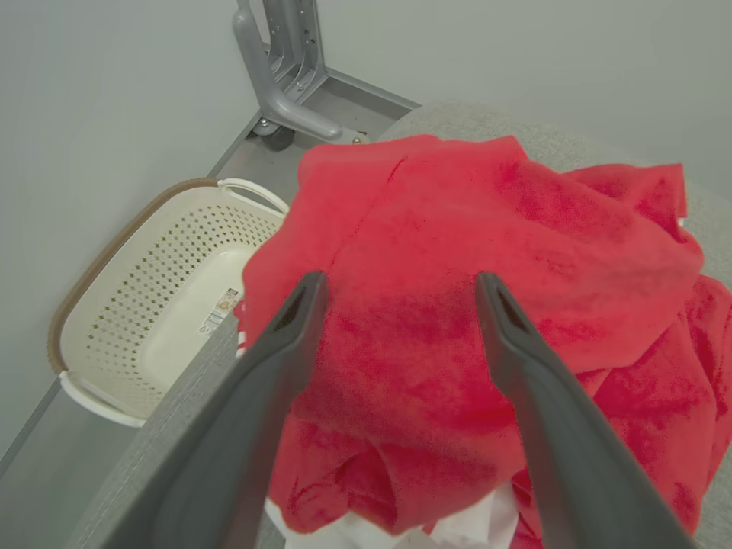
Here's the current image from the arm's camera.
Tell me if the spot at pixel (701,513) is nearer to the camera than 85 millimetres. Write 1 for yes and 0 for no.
0
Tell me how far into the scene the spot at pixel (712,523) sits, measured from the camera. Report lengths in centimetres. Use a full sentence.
The spot at pixel (712,523) has a depth from the camera of 15.9 centimetres.
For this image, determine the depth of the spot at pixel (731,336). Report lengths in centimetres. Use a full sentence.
The spot at pixel (731,336) has a depth from the camera of 18.0 centimetres.
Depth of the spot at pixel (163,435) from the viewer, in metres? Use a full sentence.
From where the picture was taken, the spot at pixel (163,435) is about 0.232 metres away.
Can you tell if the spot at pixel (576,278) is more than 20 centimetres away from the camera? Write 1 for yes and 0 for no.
0
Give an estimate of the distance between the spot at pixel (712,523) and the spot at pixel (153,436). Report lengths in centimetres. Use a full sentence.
The 3D distance between the spot at pixel (712,523) and the spot at pixel (153,436) comes to 30.2 centimetres.
